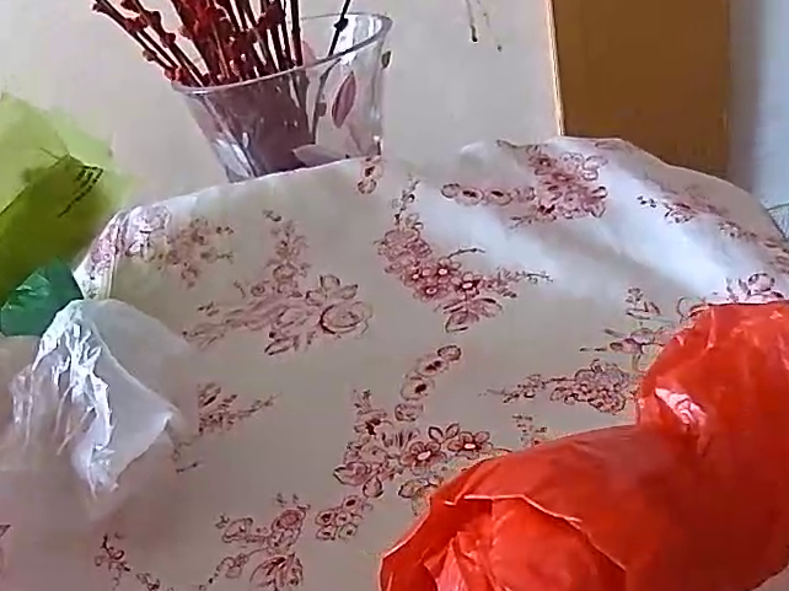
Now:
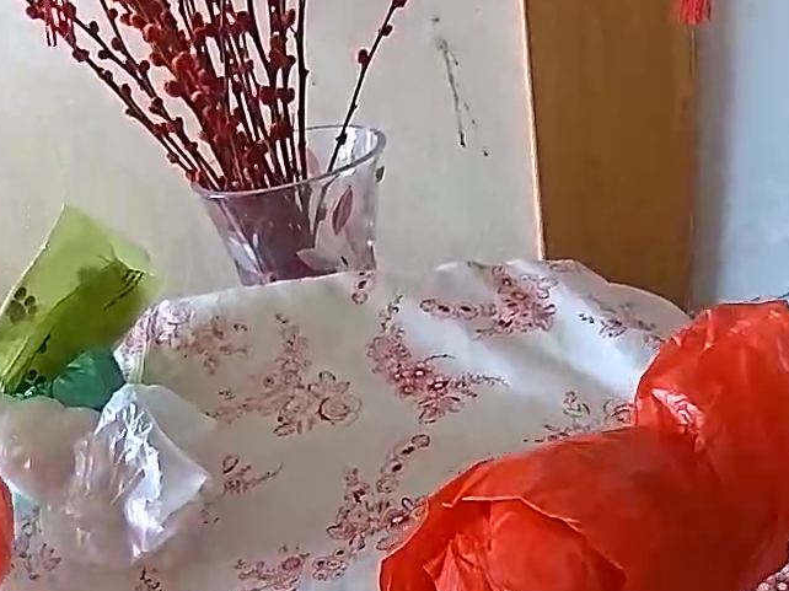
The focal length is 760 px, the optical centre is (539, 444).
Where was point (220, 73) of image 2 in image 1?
out of view
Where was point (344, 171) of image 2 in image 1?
[345, 55]
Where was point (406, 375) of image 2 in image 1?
[427, 274]
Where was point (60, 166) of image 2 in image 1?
[40, 90]
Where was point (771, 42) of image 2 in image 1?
out of view
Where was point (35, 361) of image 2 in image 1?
out of view
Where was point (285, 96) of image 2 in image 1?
out of view
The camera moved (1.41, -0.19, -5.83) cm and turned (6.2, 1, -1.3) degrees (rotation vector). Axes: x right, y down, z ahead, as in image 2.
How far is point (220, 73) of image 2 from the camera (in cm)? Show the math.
In image 1: out of view, so can't triangulate
Depth: about 39.6 cm
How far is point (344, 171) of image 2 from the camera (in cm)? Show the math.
In image 1: (345, 55)
Lens distortion: too large to triangulate
Depth: about 43.4 cm
